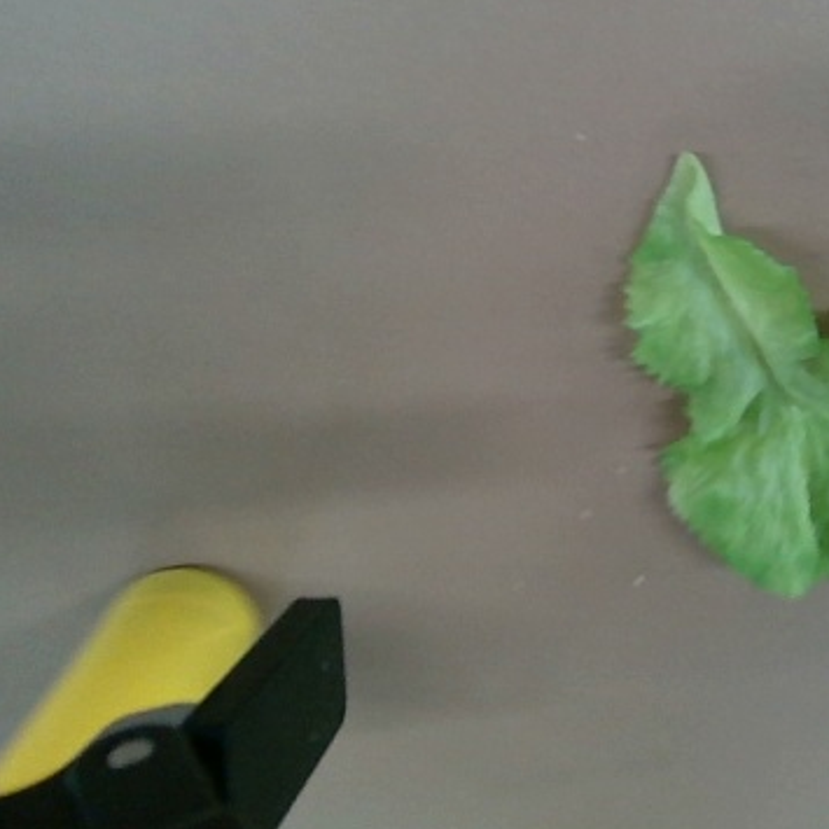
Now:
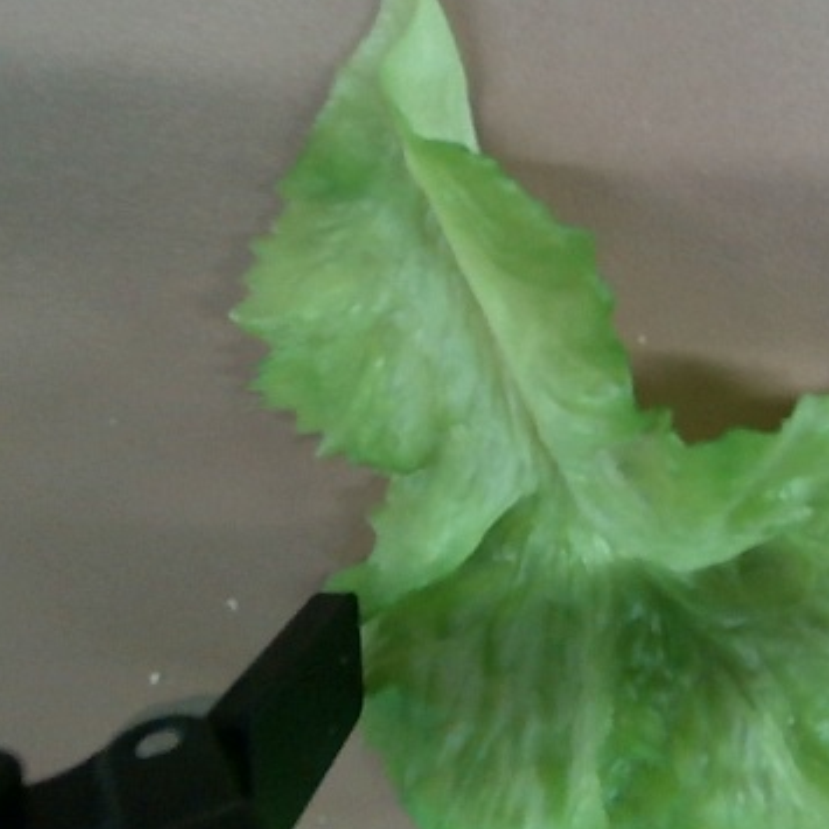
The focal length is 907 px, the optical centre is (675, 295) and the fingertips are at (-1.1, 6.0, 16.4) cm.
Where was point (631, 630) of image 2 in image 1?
[816, 451]
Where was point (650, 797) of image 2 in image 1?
out of view
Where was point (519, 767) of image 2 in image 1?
[774, 524]
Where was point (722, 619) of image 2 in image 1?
out of view
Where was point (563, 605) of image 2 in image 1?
[784, 443]
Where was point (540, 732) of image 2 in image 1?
[781, 506]
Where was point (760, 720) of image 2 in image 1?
out of view
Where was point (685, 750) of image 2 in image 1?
out of view
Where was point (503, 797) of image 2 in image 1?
[768, 539]
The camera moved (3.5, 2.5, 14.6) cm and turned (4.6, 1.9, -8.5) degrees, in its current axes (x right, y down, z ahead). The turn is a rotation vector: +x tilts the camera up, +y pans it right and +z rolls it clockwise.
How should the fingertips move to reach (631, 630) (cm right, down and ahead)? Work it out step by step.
In image 1: (816, 451)
Lens distortion: small
With the camera's turn undone = (816, 451) rotated by (-4.6, -1.9, 8.5) degrees = (757, 543)
Shift in x = 757 - 631 = 126 px
Pixels from centre = 757 - 675 = 82 px
Depth = (focal length × move right - pixels from centre × move ahead) / shift = (907 × 3.5 - 82 × 14.6) / 126 = (3174.5 - 1197.2) / 126 = 1977.3 / 126 = 15.7 cm
Right of the camera = (x - centre x) × depth / focal length = (631 - 675) × 15.7 / 907 = -0.8 cm
Down from the camera = (y - centre y) × depth / focal length = (630 - 295) × 15.7 / 907 = 5.8 cm
From the fingertips = (right, down, depth) - fingertips = (-0.8, 5.8, 15.7) - (-1.1, 6.0, 16.4) = (0.3, -0.2, -0.7) cm
Between the fingers? yes
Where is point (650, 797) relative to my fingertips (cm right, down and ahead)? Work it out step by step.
In image 1: out of view, so can't triangulate
Depth by eye ≈ 15.7 cm
Right of the camera = (x - centre x) × depth / focal length = (650 - 675) × 15.7 / 907 = -0.4 cm
Down from the camera = (y - centre y) × depth / focal length = (797 - 295) × 15.7 / 907 = 8.7 cm
From the fingertips = (right, down, depth) - fingertips = (-0.4, 8.7, 15.7) - (-1.1, 6.0, 16.4) = (0.7, 2.7, -0.7) cm
Between the fingers? no
